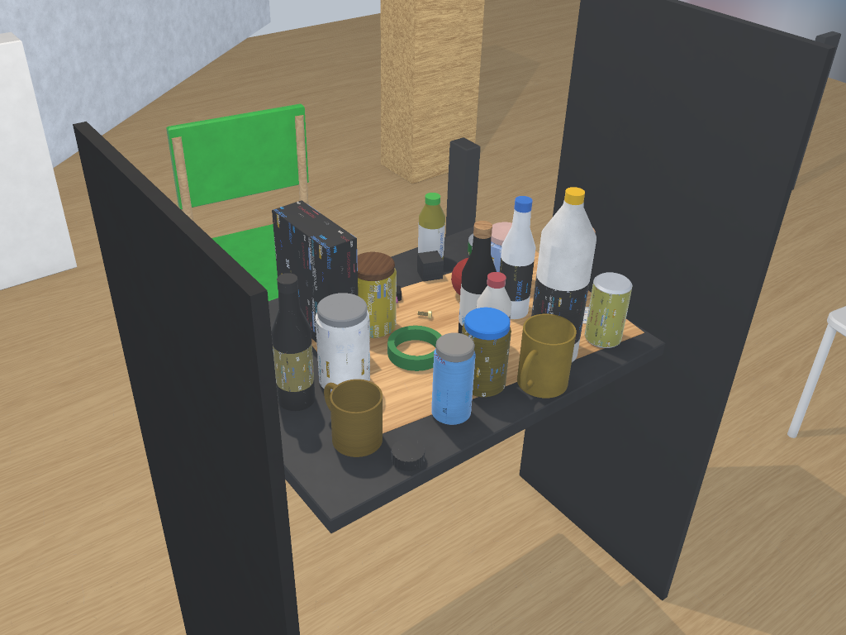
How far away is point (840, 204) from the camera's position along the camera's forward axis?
4024 mm

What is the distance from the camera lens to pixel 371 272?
144.3 centimetres

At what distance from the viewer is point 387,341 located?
1.471 metres

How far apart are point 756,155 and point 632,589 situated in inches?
47.55

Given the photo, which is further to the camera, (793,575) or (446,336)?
(793,575)

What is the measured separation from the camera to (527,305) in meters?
1.576

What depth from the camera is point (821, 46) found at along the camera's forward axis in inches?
54.24

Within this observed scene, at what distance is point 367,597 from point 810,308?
83.63 inches

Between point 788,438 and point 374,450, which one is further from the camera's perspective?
point 788,438

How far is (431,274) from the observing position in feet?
5.481

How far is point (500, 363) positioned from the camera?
1356mm

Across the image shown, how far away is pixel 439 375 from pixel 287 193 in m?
2.843

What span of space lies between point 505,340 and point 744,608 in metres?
1.299

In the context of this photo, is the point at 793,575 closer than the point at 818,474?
Yes

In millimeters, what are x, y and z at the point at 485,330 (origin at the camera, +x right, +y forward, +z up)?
(97, 1322, -20)

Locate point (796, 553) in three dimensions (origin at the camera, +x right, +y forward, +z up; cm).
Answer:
(101.7, 232.5, -64.3)

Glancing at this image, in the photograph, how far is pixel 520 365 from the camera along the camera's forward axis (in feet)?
4.603
